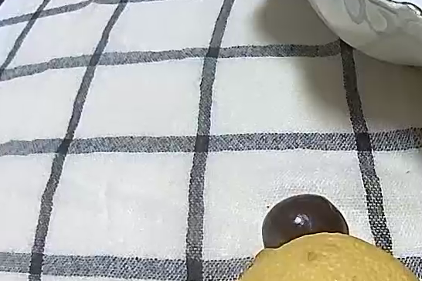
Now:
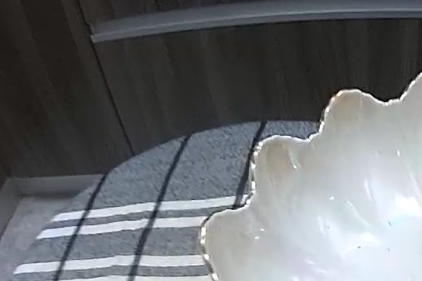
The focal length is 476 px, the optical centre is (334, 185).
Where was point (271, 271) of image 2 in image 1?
out of view
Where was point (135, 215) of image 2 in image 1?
out of view
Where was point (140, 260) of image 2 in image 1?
out of view
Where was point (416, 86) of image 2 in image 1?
out of view
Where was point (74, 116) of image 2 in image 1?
out of view
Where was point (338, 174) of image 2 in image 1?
out of view
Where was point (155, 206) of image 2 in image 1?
out of view
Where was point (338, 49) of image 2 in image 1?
out of view
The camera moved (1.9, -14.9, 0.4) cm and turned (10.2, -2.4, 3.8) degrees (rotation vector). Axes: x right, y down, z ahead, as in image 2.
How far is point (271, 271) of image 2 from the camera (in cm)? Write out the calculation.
In image 1: out of view, so can't triangulate
Estimated depth ≈ 24.8 cm
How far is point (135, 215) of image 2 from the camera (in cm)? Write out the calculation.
In image 1: out of view, so can't triangulate
Estimated depth ≈ 32.6 cm
